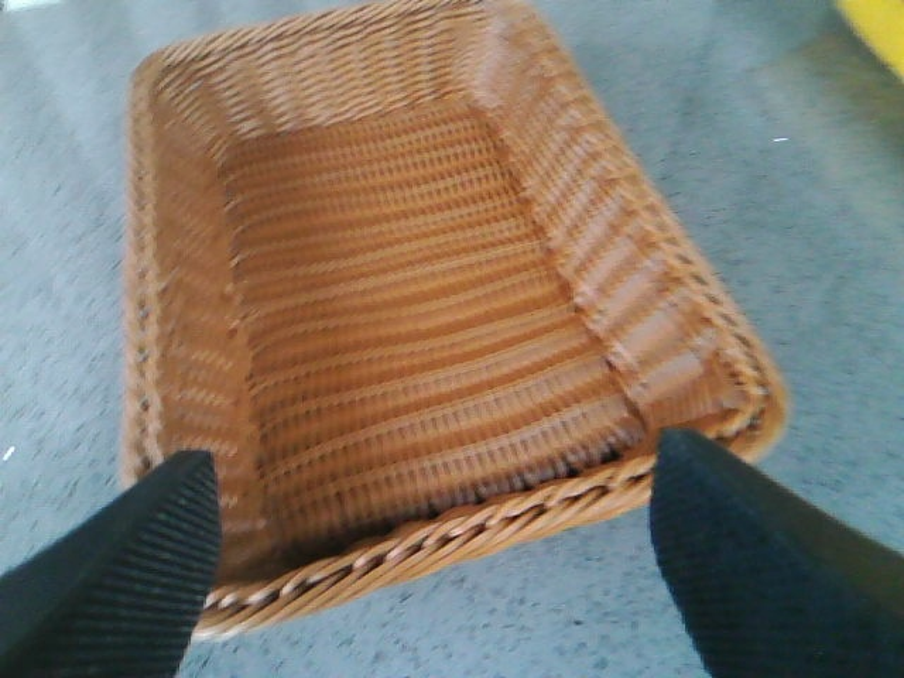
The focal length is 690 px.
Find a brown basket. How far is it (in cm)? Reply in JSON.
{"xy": [421, 304], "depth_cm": 35.7}
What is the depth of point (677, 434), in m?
0.10
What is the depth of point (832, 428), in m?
0.32
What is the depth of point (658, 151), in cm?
44.1
